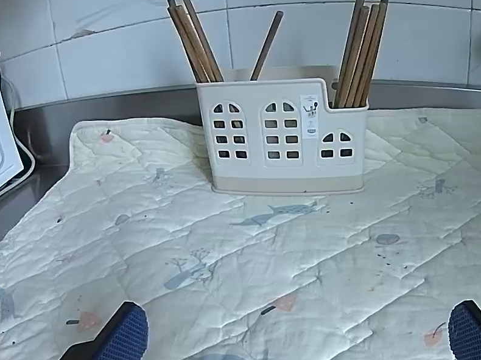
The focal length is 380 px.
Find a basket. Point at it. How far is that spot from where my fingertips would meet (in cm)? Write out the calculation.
Where the fingertips would meet: at (299, 303), depth ≈ 12.9 cm
Basket: at (274, 134), depth ≈ 41.8 cm
Forward = object depth - fingertip depth = 41.8 - 12.9 = 28.9 cm
Right of the fingertips ≈ -2.6 cm
Down from the fingertips ≈ -11.1 cm
Straight-line distance = sqrt(forward^2 + right^2 + down^2) = sqrt(28.9^2 + (-2.6)^2 + (-11.1)^2) = 31.1 cm
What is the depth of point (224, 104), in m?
0.406
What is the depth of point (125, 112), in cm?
54.4
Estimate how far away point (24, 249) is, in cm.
37.3
